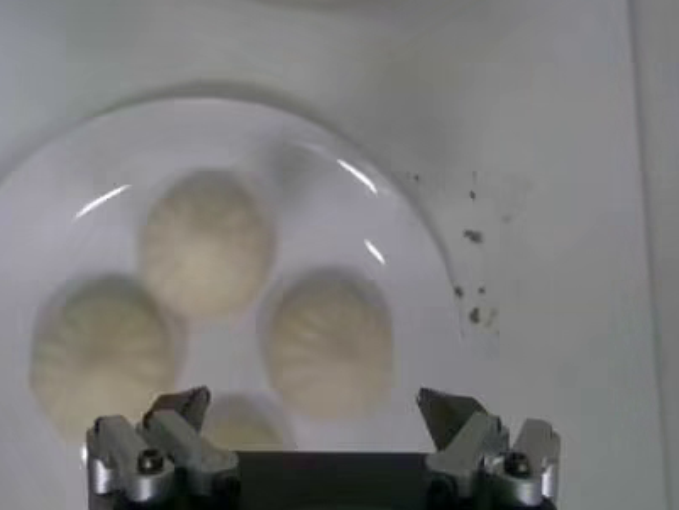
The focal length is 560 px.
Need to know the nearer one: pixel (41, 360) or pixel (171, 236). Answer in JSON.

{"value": "pixel (41, 360)"}

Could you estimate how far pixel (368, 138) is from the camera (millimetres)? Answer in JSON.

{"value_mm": 386}

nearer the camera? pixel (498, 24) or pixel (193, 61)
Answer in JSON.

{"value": "pixel (193, 61)"}

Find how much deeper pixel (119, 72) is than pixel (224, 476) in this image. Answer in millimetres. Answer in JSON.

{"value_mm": 200}

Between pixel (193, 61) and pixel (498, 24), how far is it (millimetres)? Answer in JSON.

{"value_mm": 228}

